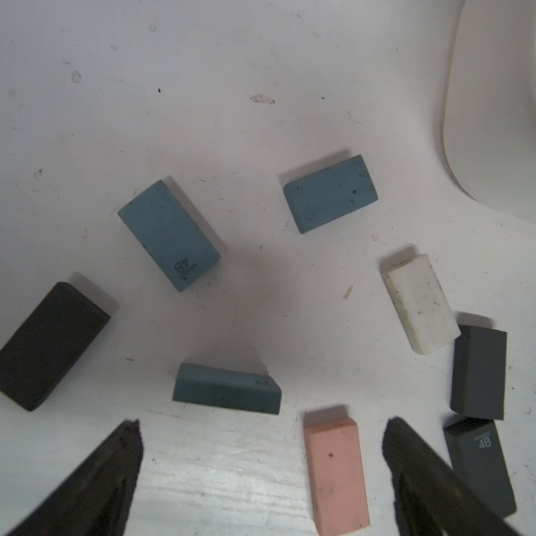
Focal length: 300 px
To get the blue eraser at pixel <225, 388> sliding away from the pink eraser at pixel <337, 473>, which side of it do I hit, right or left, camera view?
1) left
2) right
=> 2)
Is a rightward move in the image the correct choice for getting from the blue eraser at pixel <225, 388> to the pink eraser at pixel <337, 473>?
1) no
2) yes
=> 2)
